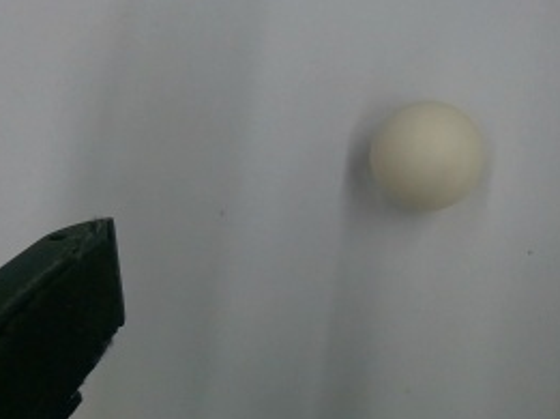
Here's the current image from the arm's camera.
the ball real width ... 1.5 in
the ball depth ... 6.2 in
